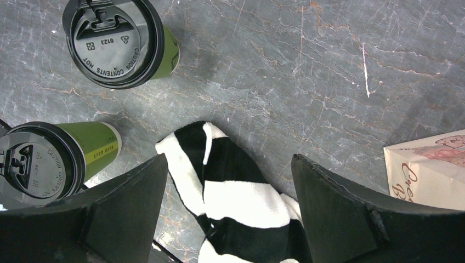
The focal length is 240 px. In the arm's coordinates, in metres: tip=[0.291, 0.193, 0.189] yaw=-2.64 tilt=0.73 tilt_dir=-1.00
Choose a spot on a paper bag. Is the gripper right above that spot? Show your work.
Paper bag: at (425, 161)
Where the gripper would land: (239, 123)
Gap right in the image ≈ 0.204 m
Gap up in the image ≈ -0.031 m
Image right, in the arm's axes = (cos(yaw), sin(yaw)) = (cos(-2.64), sin(-2.64)) = (-0.877, -0.481)
Image up, in the arm's axes = (-sin(yaw), cos(yaw)) = (0.481, -0.877)
Move = gap right × image right + gap up × image up = 0.204 × (-0.877, -0.481) + (-0.031) × (0.481, -0.877) = (-0.194, -0.071) m
Goal = tip + move = (0.291, 0.193) + (-0.194, -0.071) = (0.097, 0.122) m
Distance to move = √((-0.194)² + (-0.071)²) = 0.207 m
Lined up (within 0.02 m)? 0.207 ≥ 0.02, so no
